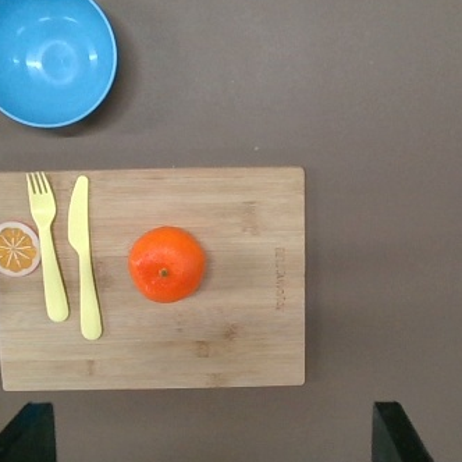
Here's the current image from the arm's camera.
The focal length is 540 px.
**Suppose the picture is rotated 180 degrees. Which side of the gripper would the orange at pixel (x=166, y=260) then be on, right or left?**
Right

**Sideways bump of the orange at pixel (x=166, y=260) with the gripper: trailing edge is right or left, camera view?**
Right

